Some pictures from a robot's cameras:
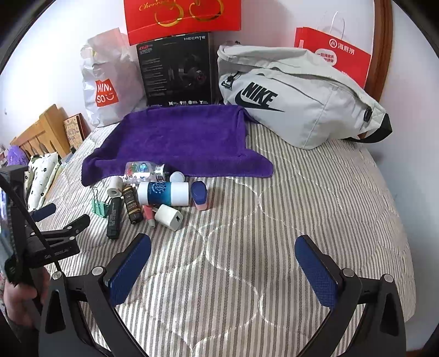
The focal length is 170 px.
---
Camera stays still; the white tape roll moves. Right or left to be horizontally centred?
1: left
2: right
2
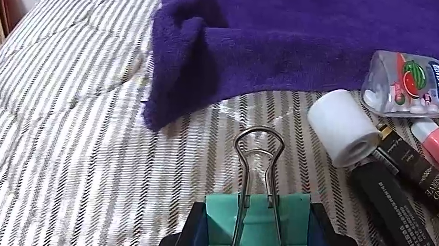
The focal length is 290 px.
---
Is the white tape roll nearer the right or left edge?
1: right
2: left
1
